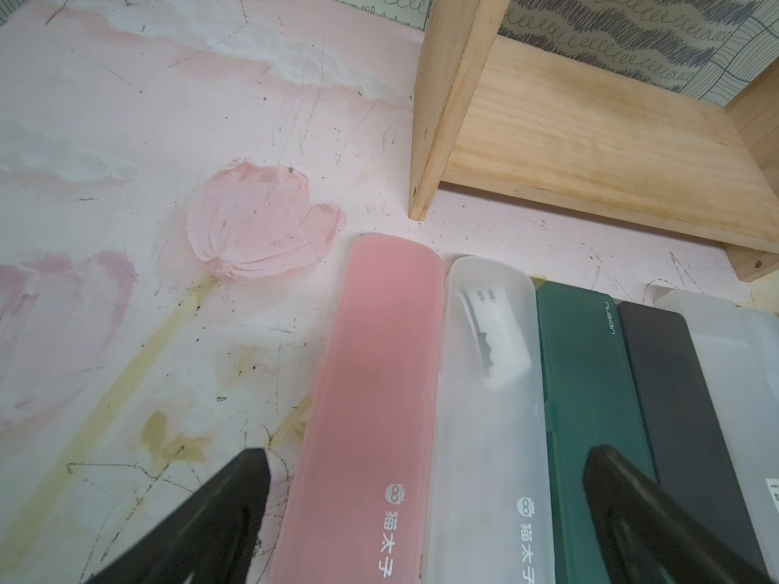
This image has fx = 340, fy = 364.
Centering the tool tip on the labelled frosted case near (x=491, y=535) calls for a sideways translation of 0.04 m right.
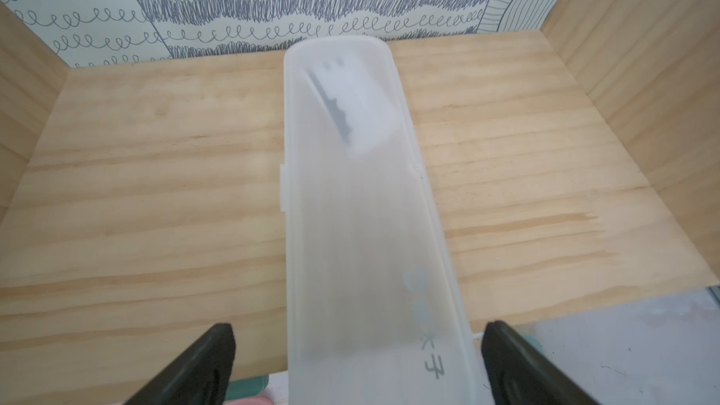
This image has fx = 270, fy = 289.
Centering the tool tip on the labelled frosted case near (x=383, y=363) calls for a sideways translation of 0.01 m right.
